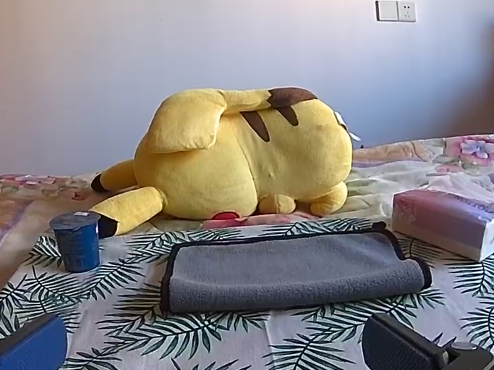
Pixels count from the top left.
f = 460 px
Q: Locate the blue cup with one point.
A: (76,242)
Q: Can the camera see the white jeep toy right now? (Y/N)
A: N
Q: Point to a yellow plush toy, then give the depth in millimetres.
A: (245,160), 775 millimeters
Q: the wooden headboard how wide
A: not in view
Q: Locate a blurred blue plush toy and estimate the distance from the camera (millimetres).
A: no blurred blue plush toy in view
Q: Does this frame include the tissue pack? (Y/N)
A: Y
